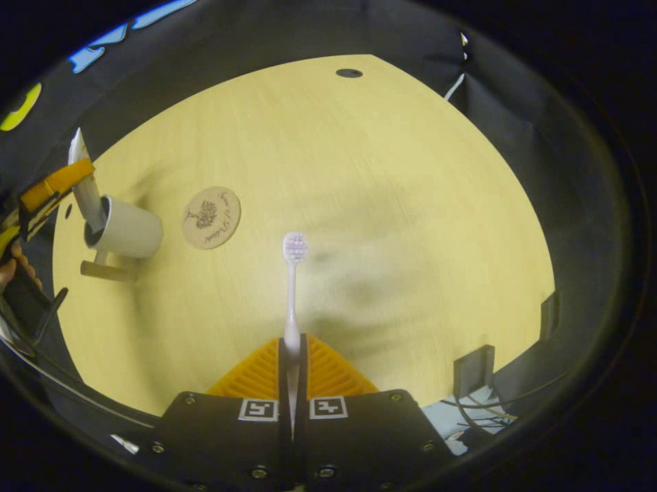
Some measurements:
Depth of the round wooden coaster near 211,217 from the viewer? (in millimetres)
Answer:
It's 260 mm away.
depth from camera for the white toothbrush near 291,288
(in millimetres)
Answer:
I'd estimate 147 mm.
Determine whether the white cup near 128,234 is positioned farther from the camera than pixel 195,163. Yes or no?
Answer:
No
